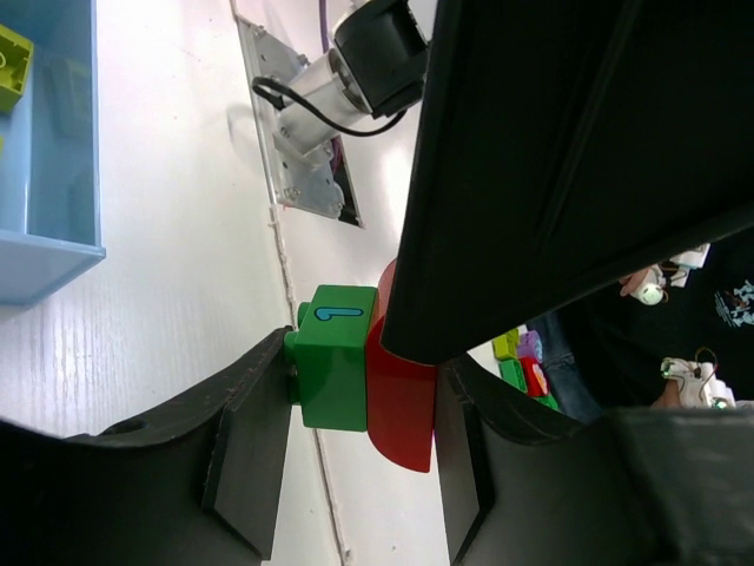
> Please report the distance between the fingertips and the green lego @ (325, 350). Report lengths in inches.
1.1 in
